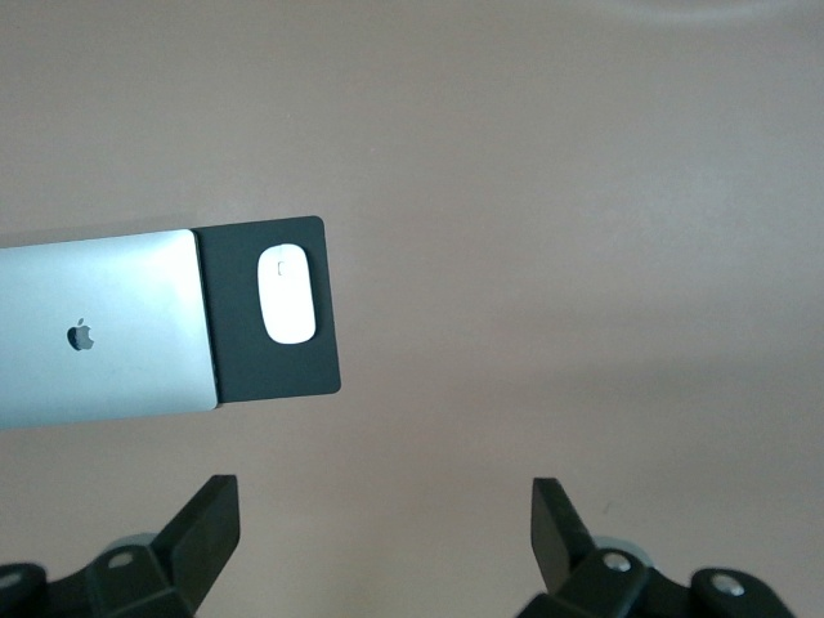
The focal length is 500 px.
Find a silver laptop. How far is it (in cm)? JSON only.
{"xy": [104, 316], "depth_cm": 57.4}
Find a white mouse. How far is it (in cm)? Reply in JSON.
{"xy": [285, 283], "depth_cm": 56.8}
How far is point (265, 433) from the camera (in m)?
0.595
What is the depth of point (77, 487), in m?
0.602
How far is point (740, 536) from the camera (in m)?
0.601
